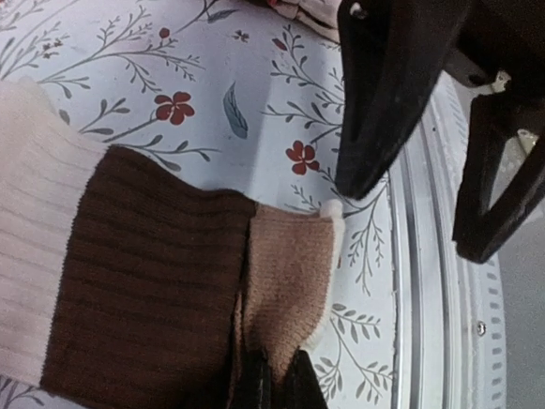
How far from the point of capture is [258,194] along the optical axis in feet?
0.426

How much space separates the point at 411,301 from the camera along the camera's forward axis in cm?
14.9

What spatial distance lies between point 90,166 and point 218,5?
13.2 cm

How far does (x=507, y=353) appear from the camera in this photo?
0.178 m

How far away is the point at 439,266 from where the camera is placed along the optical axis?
6.69 inches

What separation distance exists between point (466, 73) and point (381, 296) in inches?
4.22

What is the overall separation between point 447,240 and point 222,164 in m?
0.149

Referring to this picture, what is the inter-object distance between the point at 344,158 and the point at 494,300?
7.62 inches

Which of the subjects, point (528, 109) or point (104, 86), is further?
point (104, 86)

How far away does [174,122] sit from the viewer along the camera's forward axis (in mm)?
124

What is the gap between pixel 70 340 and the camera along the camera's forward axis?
7.2 cm

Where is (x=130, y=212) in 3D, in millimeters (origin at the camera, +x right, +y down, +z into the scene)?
(-44, 3, 93)

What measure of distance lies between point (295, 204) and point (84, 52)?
0.118 metres

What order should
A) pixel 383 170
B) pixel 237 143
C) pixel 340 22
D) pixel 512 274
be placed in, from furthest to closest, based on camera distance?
pixel 512 274, pixel 237 143, pixel 340 22, pixel 383 170

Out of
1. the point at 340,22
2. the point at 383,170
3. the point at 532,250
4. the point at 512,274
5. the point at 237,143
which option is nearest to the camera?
the point at 383,170

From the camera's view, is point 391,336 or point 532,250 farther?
point 532,250

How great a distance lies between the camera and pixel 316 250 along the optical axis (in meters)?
0.100

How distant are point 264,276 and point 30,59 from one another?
0.132 metres

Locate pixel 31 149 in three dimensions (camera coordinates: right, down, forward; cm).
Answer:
(-8.3, -1.9, 8.8)

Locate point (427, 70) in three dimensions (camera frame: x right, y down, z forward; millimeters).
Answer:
(35, -30, 62)

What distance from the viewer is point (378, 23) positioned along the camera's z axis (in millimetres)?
93

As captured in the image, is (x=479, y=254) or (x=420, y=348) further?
(x=420, y=348)

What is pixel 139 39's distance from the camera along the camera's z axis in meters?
0.130
